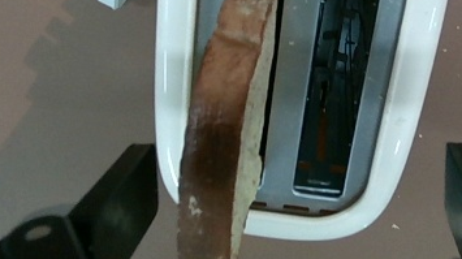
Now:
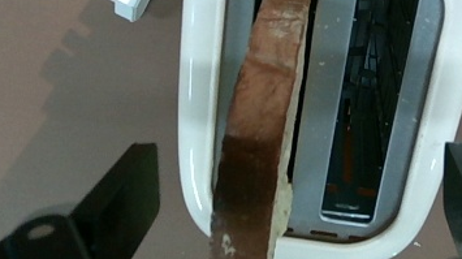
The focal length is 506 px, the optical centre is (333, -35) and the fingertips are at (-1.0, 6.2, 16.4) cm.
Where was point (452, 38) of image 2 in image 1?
[414, 18]
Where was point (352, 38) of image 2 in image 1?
[321, 19]
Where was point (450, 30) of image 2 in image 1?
[413, 11]
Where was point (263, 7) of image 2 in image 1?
out of view
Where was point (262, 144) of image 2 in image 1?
[226, 111]
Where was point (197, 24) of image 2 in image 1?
[170, 4]
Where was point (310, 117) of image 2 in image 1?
[281, 95]
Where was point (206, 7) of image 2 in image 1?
out of view
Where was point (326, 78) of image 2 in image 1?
[295, 57]
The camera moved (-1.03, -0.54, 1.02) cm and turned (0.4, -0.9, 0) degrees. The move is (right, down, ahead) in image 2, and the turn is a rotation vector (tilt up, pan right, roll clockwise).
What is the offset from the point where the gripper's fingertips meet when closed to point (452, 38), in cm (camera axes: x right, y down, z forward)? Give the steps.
Same point in image 1: (414, 18)
Lens distortion: small
With the camera's turn undone = (414, 18) rotated by (-0.4, 0.9, 0) degrees = (422, 22)
Shift in x = 422 - 452 = -30 px
Pixels from centre = 422 - 333 = 89 px
Depth = (focal length · move right - pixels from centre · move ahead) / shift = (506 · (-1.03) - 89 · 1.02) / (-30) = (-521.18 - 90.78) / (-30) = -611.96 / (-30) = 20.4 cm
Right of the camera = (x - centre x) · depth / focal length = (452 - 333) · 20.4 / 506 = 4.8 cm
Down from the camera = (y - centre y) · depth / focal length = (38 - (-35)) · 20.4 / 506 = 2.9 cm
Offset = (right, down, depth) - fingertips = (4.8, 2.9, 20.4) - (-1.0, 6.2, 16.4) = (5.8, -3.3, 4.0) cm
Is that point where the fingertips would close? no
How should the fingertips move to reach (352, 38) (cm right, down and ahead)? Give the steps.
Same point in image 1: (321, 19)
Lens distortion: small
With the camera's turn undone = (321, 19) rotated by (-0.4, 0.9, 0) degrees = (329, 23)
Shift in x = 329 - 352 = -23 px
Pixels from centre = 329 - 333 = -4 px
Depth = (focal length · move right - pixels from centre · move ahead) / shift = (506 · (-1.03) - (-4) · 1.02) / (-23) = (-521.18 - (-4.08)) / (-23) = -517.1 / (-23) = 22.5 cm
Right of the camera = (x - centre x) · depth / focal length = (352 - 333) · 22.5 / 506 = 0.8 cm
Down from the camera = (y - centre y) · depth / focal length = (38 - (-35)) · 22.5 / 506 = 3.2 cm
Offset = (right, down, depth) - fingertips = (0.8, 3.2, 22.5) - (-1.0, 6.2, 16.4) = (1.8, -3.0, 6.1) cm
Is that point where the fingertips would close? no
